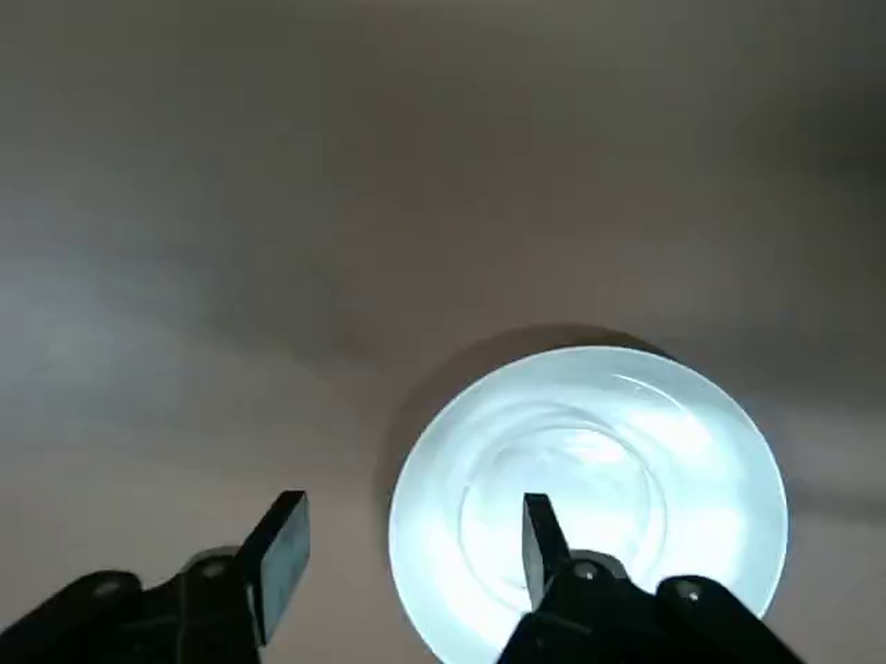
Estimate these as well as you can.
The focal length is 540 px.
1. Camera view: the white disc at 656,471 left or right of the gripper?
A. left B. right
B. right
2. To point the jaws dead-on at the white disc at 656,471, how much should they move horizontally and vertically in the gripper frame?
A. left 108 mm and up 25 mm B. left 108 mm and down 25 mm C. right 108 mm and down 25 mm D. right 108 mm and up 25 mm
C. right 108 mm and down 25 mm
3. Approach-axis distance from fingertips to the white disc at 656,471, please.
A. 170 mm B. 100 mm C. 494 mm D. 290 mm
B. 100 mm
